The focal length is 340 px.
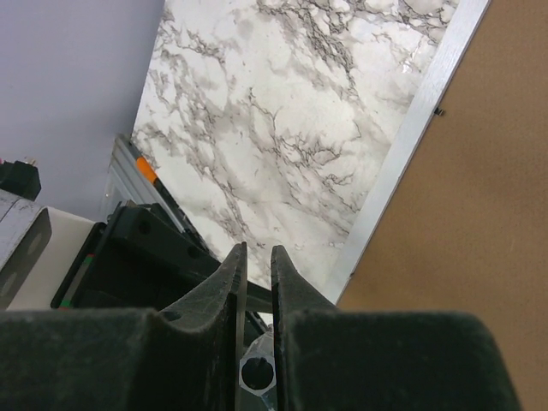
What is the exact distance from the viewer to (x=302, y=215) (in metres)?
0.359

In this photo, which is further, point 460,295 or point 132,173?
point 132,173

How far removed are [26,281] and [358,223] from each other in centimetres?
22.9

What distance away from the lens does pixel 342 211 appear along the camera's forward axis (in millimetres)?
324

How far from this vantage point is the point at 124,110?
0.631 metres

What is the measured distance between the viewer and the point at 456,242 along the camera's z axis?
0.238 m

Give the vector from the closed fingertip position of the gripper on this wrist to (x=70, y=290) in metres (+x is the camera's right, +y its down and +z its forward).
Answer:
(-0.095, 0.021, 0.013)

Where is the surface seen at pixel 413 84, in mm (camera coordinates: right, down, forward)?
(110, -100, 268)

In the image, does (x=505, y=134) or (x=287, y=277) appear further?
(x=505, y=134)

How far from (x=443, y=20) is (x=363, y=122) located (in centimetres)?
9.6

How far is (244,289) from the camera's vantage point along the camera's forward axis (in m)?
0.102

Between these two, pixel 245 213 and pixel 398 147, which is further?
pixel 245 213

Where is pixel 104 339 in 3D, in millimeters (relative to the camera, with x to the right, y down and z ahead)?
(-17, 13, 32)

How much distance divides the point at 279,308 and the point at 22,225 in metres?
0.112

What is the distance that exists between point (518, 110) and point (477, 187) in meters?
0.052

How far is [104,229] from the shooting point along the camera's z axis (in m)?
0.179

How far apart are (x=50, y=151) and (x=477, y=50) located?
65.8 centimetres

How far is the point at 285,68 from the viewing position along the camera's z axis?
0.357 metres

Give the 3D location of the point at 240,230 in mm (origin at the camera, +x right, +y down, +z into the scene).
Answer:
(-47, 29, 431)

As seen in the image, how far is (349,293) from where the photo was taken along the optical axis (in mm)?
301

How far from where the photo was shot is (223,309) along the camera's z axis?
0.078m

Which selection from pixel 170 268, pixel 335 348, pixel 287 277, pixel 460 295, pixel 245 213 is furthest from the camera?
pixel 245 213

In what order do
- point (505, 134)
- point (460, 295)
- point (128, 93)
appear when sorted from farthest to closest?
point (128, 93), point (460, 295), point (505, 134)

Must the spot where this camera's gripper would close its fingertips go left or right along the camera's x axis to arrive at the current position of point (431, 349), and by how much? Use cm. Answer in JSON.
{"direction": "right", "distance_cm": 2.0}

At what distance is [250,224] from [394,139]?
20.4 centimetres

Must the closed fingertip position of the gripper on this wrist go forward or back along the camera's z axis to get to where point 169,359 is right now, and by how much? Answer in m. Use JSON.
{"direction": "back", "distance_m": 0.104}

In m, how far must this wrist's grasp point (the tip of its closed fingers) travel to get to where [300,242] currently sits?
0.217
